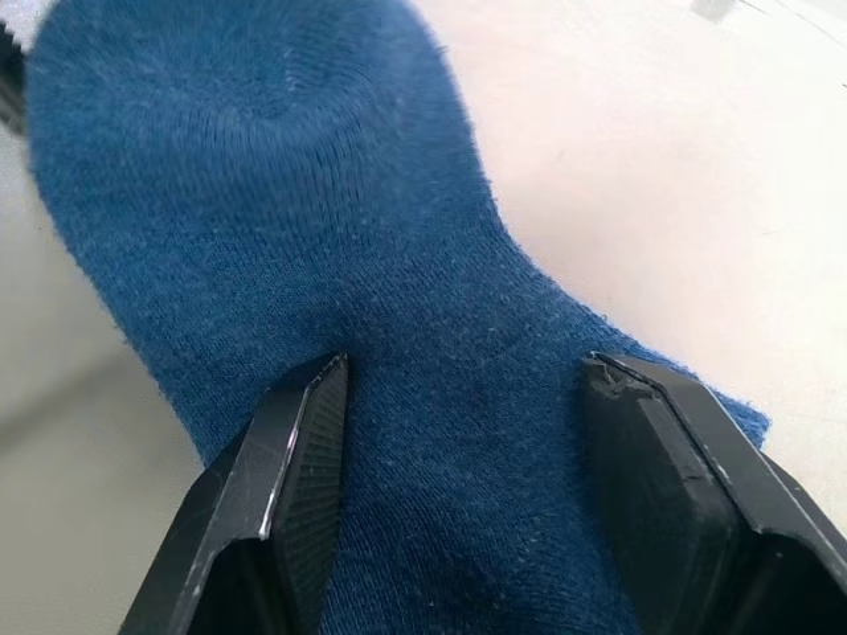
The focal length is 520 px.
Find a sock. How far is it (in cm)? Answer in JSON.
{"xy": [262, 184], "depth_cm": 9.4}
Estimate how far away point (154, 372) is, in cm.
8.9
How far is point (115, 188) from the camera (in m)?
0.092
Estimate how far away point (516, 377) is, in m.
0.095
